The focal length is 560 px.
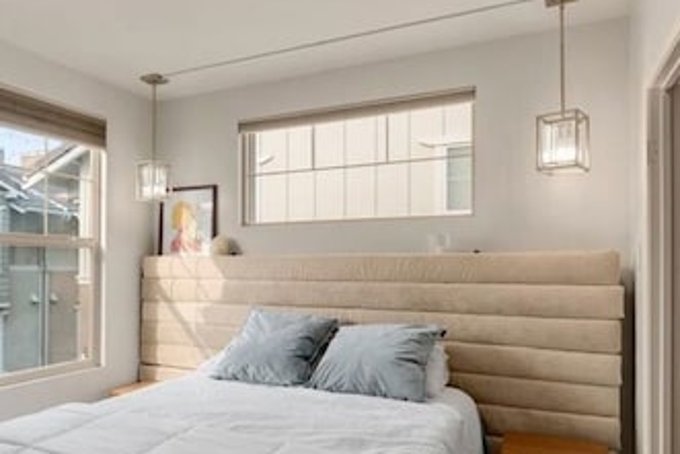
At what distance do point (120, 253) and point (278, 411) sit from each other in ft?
6.86

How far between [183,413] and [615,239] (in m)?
2.37

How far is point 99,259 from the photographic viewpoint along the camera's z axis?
3.64m

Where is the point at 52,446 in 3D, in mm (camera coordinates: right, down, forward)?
(-911, 697, 1576)

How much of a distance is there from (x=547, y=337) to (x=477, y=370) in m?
0.38

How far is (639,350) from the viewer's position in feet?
8.84

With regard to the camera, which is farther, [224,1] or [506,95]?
[506,95]

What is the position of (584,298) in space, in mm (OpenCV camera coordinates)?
(1135, 365, 2967)

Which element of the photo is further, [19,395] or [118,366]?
[118,366]

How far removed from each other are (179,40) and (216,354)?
199cm

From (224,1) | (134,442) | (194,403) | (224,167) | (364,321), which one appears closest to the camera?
(134,442)

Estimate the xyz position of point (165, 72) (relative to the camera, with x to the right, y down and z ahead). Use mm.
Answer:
(-1182, -1020, 3654)

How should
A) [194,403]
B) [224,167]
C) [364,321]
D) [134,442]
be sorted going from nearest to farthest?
[134,442], [194,403], [364,321], [224,167]

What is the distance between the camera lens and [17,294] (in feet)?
9.97

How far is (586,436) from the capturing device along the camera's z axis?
288cm

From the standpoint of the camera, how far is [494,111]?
3.46 metres

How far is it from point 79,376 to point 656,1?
11.5 feet

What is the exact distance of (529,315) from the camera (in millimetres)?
3057

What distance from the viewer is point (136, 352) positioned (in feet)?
12.8

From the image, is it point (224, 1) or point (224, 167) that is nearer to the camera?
point (224, 1)

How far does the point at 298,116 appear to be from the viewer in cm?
387

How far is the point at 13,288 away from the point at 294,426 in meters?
2.04

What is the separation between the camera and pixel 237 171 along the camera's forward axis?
3.95m
